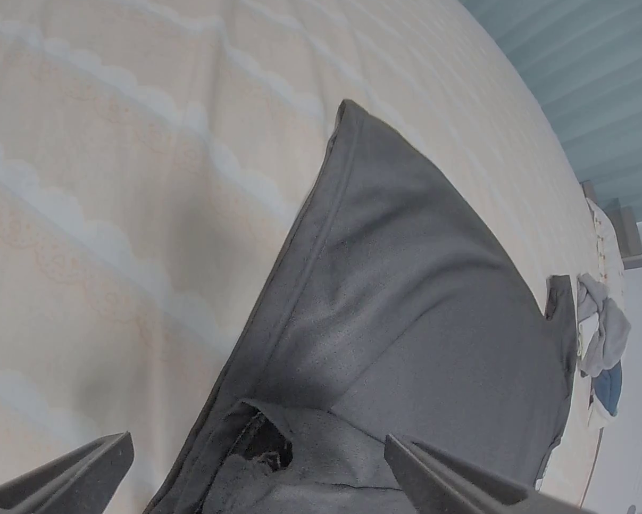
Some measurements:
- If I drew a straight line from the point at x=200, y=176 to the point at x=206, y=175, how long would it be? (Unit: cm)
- The distance is about 0.3 centimeters.
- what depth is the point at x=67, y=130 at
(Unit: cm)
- Depth: 9.8 centimeters.
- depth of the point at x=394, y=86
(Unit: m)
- Roughly 0.259 meters from the viewpoint.
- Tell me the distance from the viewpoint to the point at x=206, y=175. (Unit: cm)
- Maybe 13.3 centimeters.
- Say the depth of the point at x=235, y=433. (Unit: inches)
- Roughly 3.9 inches.
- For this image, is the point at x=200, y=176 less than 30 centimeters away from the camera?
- yes
